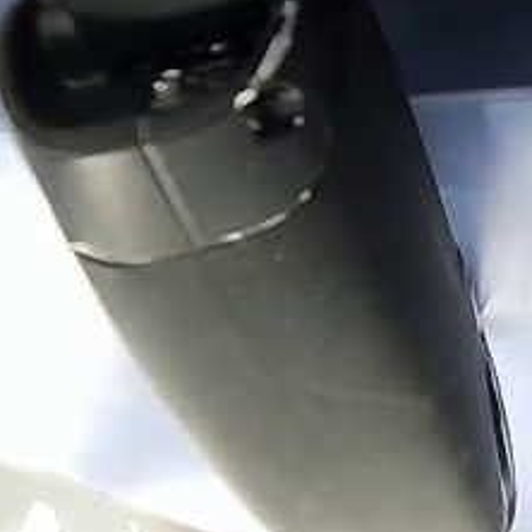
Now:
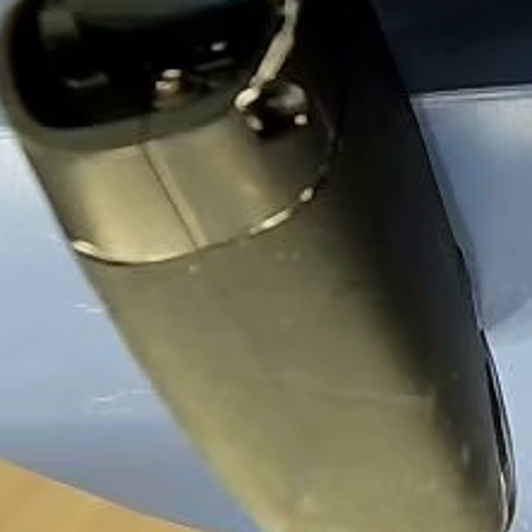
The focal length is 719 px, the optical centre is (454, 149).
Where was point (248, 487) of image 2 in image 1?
on the gripper
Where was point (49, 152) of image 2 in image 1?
on the gripper
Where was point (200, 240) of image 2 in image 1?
moved
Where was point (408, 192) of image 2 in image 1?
on the gripper
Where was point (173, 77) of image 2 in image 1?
on the gripper
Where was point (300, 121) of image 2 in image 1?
on the gripper
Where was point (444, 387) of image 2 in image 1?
on the gripper
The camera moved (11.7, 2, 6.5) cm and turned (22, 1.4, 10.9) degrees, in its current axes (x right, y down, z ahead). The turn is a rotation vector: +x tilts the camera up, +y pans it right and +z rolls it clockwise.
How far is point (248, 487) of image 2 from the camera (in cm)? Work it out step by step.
Same point in image 1: it moves with the camera, so can't triangulate
Depth by eye ~ 7.6 cm
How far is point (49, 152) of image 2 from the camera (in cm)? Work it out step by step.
Same point in image 1: it moves with the camera, so can't triangulate
Depth by eye ~ 5.4 cm
